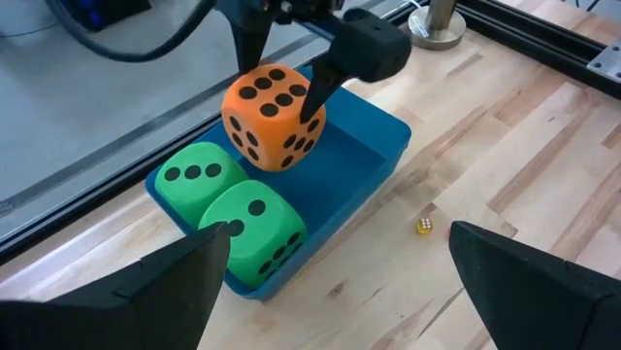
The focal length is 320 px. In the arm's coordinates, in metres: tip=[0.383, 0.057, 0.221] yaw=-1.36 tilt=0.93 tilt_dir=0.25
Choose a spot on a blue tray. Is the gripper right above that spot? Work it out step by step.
Blue tray: at (374, 146)
Going straight down, the gripper lands at: (338, 330)
Gap right in the picture ≈ 0.058 m
Gap up in the picture ≈ 0.222 m
Picture right, in the arm's axes = (cos(yaw), sin(yaw)) = (cos(-1.36), sin(-1.36)) = (0.209, -0.978)
Picture up, in the arm's axes = (-sin(yaw), cos(yaw)) = (0.978, 0.209)
Move = gap right × picture right + gap up × picture up = 0.058 × (0.209, -0.978) + 0.222 × (0.978, 0.209) = (0.229, -0.010) m
New position = tip + move = (0.383, 0.057) + (0.229, -0.010) = (0.612, 0.047) m
Length of the move = √(0.229² + (-0.010)²) = 0.229 m
Lined up (within 0.02 m)? 0.229 ≥ 0.02, so no
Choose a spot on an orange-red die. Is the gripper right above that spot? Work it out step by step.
Orange-red die: at (274, 116)
Going straight down, the gripper lands at: (338, 330)
Gap right in the picture ≈ -0.051 m
Gap up in the picture ≈ 0.159 m
Picture right, in the arm's axes = (cos(yaw), sin(yaw)) = (cos(-1.36), sin(-1.36)) = (0.209, -0.978)
Picture up, in the arm's axes = (-sin(yaw), cos(yaw)) = (0.978, 0.209)
Move = gap right × picture right + gap up × picture up = -0.051 × (0.209, -0.978) + 0.159 × (0.978, 0.209) = (0.145, 0.083) m
New position = tip + move = (0.383, 0.057) + (0.145, 0.083) = (0.528, 0.140) m
Length of the move = √(0.145² + 0.083²) = 0.167 m
Lined up (within 0.02 m)? 0.167 ≥ 0.02, so no
